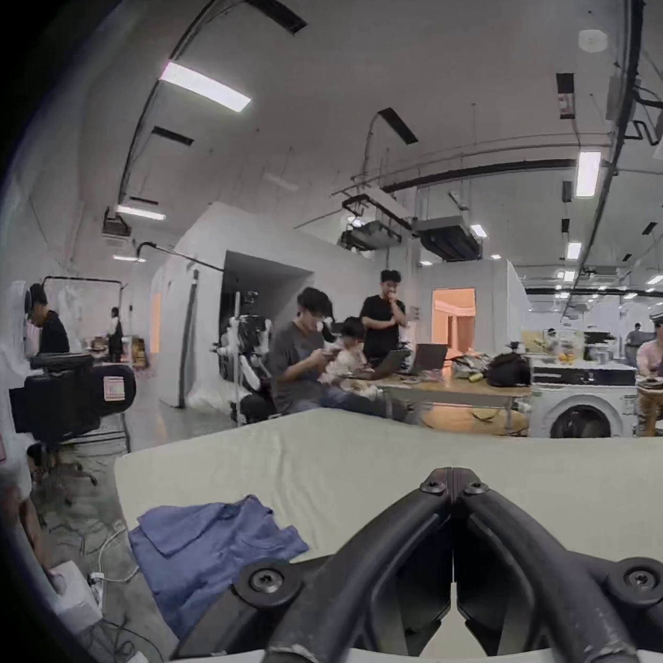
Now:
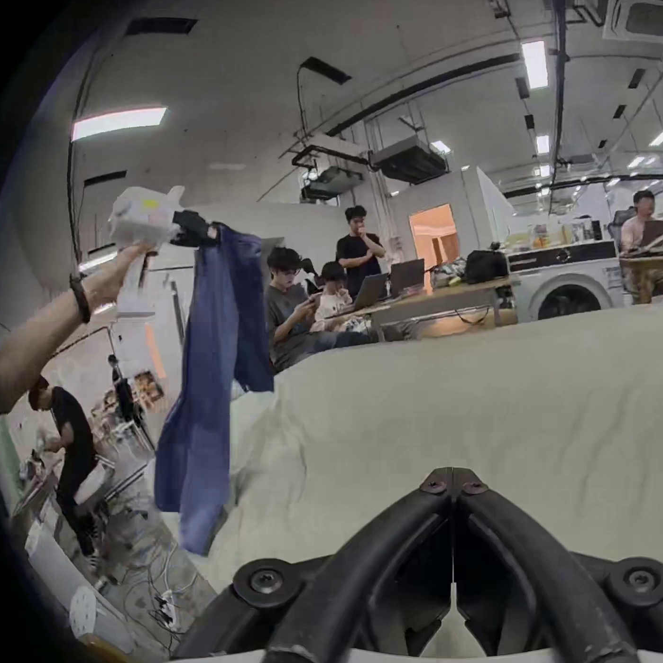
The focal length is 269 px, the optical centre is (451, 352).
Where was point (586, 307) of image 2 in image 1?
[596, 426]
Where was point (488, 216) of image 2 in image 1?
[507, 309]
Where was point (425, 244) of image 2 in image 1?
[441, 320]
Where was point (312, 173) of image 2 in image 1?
[356, 221]
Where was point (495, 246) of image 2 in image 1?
[514, 345]
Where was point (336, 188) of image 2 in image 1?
[375, 242]
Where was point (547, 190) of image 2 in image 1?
[566, 294]
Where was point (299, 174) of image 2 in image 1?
[343, 216]
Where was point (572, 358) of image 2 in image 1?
[592, 490]
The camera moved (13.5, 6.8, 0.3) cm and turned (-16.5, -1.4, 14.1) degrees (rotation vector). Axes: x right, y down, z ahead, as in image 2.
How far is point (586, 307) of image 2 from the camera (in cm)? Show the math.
Match in image 1: (596, 426)
Lens distortion: too large to triangulate
Depth by eye: about 130.2 cm
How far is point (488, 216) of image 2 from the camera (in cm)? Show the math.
Match in image 1: (507, 309)
Lens distortion: too large to triangulate
Depth by eye: about 571.7 cm
